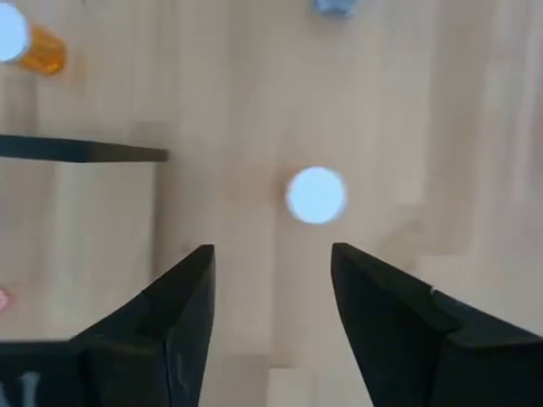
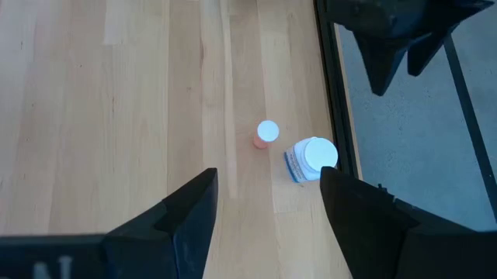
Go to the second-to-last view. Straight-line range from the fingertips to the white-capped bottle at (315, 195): 7.3 inches.
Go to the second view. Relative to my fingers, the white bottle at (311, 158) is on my right.
